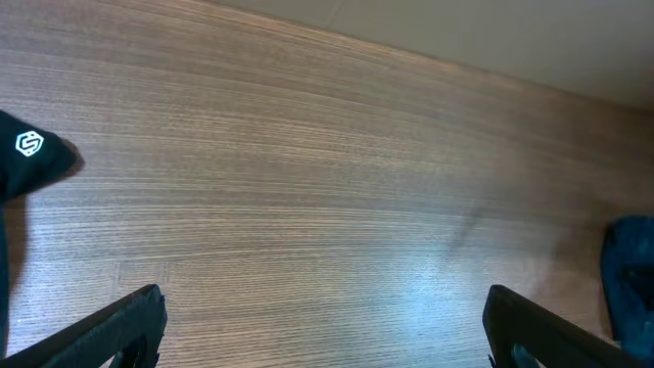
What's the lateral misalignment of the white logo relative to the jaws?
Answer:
It's 22.9cm left.
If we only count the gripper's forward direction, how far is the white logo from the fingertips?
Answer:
Approximately 16.9cm.
